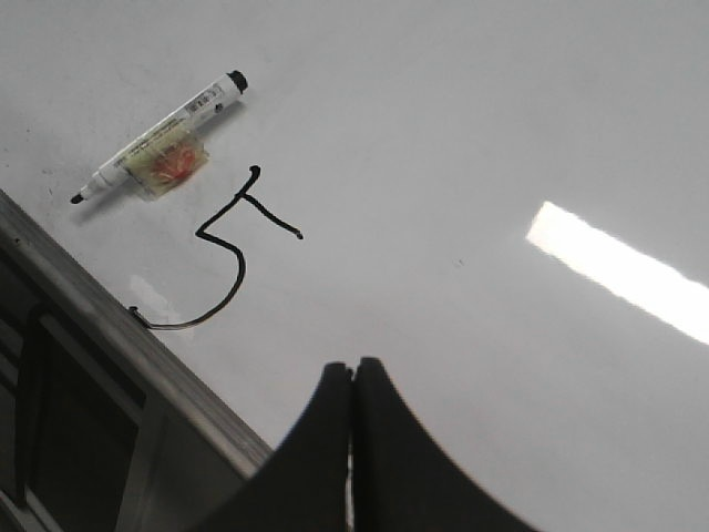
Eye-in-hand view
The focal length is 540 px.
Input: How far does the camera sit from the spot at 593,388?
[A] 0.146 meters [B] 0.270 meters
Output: B
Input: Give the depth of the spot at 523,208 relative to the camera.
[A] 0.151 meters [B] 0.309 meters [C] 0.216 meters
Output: B
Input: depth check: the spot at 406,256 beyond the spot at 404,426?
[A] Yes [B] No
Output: A
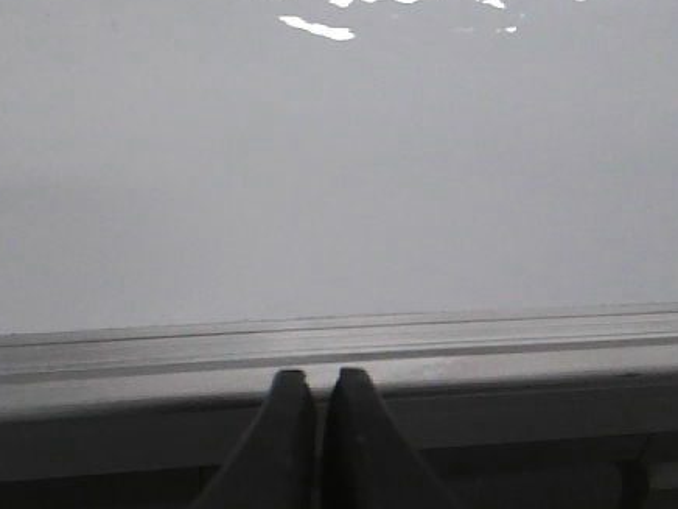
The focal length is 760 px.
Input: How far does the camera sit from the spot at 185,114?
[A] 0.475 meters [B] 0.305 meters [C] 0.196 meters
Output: C
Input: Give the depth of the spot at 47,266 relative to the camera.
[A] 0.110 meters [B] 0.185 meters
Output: B
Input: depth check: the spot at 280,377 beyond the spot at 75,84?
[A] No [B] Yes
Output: A
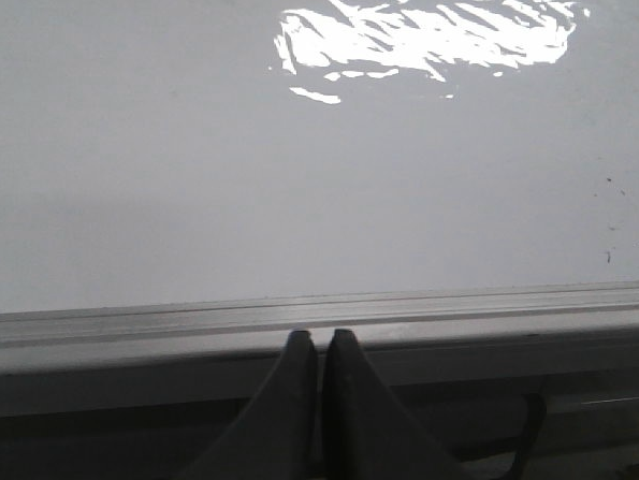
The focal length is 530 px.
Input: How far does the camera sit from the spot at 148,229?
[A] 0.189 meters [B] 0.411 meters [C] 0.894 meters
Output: A
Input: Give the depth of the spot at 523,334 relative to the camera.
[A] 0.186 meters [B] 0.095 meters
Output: A
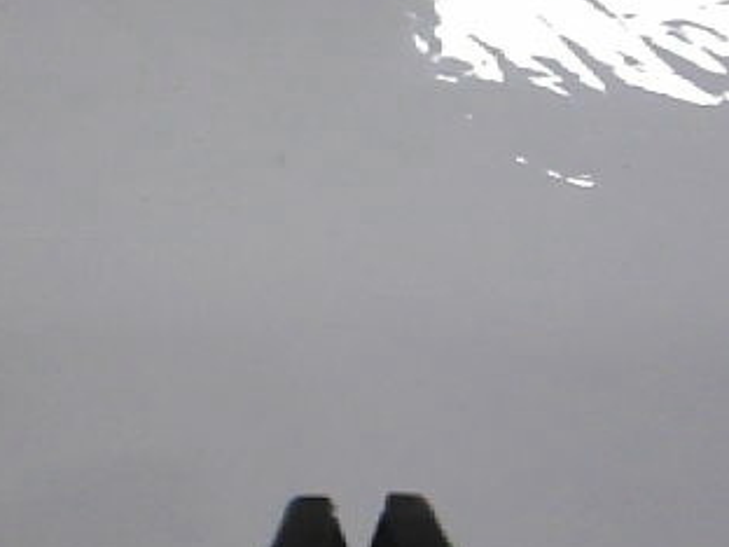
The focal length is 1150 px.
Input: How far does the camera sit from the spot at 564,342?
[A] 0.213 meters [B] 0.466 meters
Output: A
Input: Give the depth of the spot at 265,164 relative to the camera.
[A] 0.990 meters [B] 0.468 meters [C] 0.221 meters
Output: C
